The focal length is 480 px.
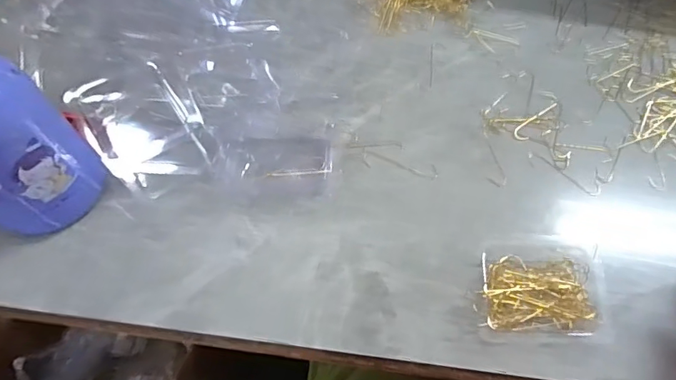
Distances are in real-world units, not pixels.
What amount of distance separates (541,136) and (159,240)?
315 millimetres

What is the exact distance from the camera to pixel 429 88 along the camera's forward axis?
0.43 metres

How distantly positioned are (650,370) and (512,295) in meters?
0.10

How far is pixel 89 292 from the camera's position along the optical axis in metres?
0.37

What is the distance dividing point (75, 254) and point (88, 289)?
0.03 meters

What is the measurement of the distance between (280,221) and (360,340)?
107 millimetres

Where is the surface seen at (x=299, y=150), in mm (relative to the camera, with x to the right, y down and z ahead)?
(-29, -34, 404)

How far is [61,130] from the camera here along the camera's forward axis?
0.36 meters

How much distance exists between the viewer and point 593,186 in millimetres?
365

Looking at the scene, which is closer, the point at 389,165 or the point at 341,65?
the point at 389,165

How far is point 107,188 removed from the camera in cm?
39.9

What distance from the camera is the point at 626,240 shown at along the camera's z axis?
1.112 ft

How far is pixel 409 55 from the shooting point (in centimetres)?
45.0

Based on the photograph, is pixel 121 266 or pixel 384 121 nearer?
pixel 121 266

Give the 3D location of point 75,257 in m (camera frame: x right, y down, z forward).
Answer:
(-0.181, 0.045, 0.381)

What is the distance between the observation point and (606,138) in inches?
15.29

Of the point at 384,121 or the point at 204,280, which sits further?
the point at 384,121

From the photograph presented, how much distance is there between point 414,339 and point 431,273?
0.158 ft

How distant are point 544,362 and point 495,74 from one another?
0.842ft

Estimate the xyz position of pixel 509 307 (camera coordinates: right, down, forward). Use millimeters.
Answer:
(116, 78, 314)

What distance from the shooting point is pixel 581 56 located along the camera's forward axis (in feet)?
1.43

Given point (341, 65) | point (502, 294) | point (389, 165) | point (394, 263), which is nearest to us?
point (502, 294)

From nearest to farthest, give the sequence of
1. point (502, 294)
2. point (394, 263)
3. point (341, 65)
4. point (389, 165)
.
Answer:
point (502, 294) < point (394, 263) < point (389, 165) < point (341, 65)
